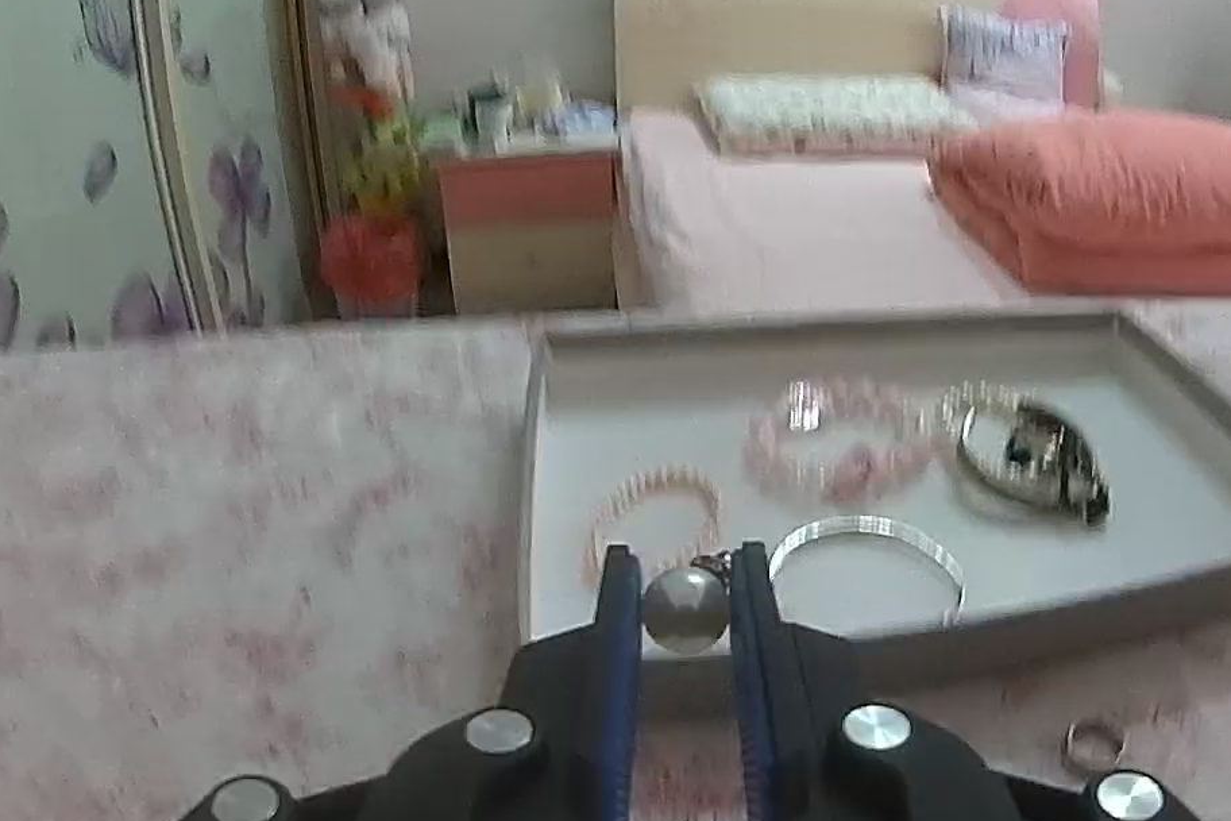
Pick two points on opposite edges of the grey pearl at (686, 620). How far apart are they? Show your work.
Actual span ≈ 1.3 cm
Endpoints: (681, 566), (690, 652)
Span in the image = sqrt((690 - 681)^2 + (652 - 566)^2) = 86 px
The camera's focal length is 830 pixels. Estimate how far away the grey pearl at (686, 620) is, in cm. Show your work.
Depth = focal length * actual span / span in the image = 830 * 1.3 / 86 = 12.5 cm
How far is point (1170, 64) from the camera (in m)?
2.349
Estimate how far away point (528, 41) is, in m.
2.119
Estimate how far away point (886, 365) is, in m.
0.414
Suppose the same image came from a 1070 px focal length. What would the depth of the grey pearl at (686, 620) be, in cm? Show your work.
Depth = focal length * actual span / span in the image = 1070 * 1.3 / 86 = 16.2 cm
